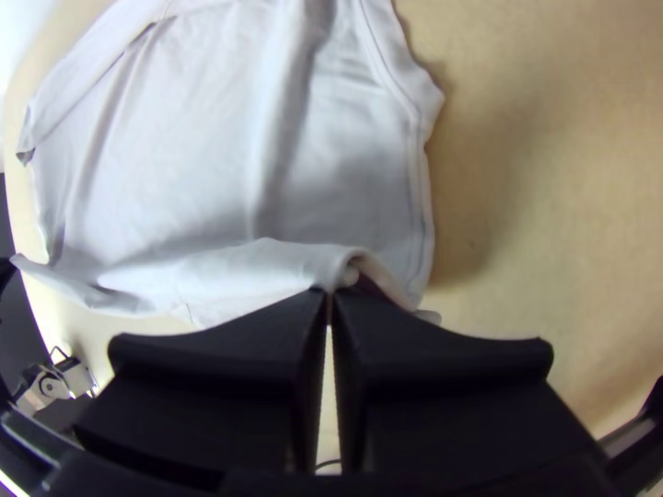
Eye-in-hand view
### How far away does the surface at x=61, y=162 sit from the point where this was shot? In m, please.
0.307 m

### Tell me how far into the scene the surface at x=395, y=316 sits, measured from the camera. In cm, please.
7.1 cm

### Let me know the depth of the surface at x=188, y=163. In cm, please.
23.4 cm

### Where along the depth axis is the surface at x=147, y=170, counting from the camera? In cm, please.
25.1 cm

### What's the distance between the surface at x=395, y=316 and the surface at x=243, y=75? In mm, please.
207 mm

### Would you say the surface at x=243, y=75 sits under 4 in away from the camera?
no

